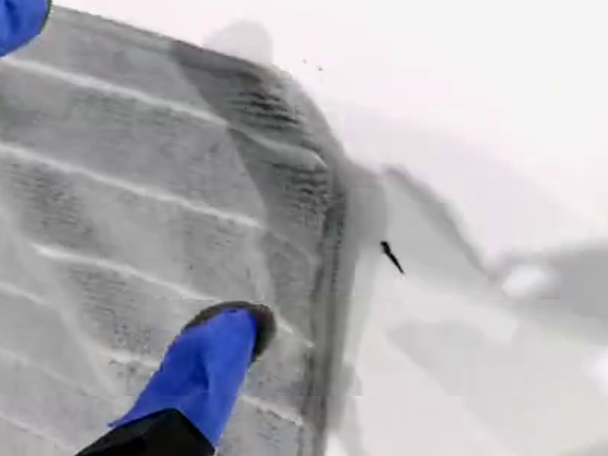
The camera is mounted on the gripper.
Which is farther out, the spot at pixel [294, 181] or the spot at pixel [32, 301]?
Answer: The spot at pixel [32, 301], by depth.
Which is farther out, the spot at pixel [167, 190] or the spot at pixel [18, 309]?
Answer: The spot at pixel [18, 309], by depth.
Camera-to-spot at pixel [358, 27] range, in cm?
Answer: The spot at pixel [358, 27] sits about 14.8 cm away.
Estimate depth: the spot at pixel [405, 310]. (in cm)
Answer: About 16.7 cm.
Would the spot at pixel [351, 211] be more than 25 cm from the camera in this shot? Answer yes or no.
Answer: no
